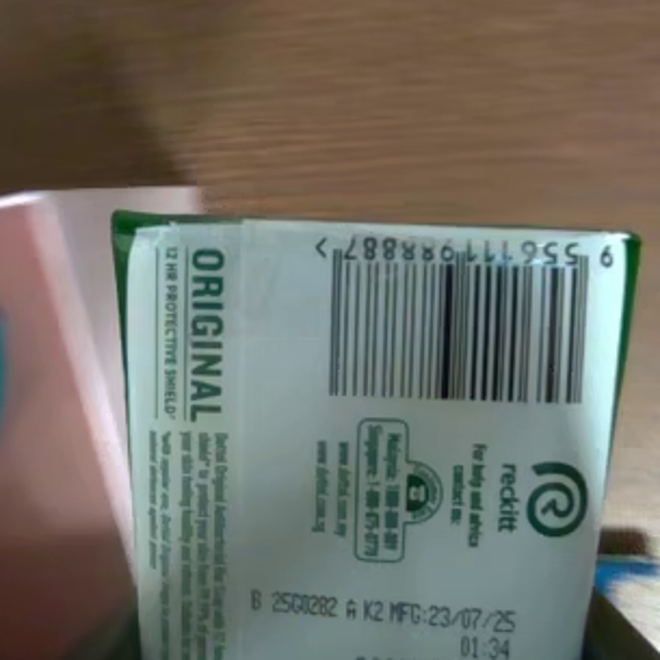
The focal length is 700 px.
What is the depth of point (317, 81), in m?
0.233
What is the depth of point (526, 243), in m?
0.065
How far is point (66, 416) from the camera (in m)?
0.285
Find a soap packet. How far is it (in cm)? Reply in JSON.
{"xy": [375, 362], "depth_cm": 6.8}
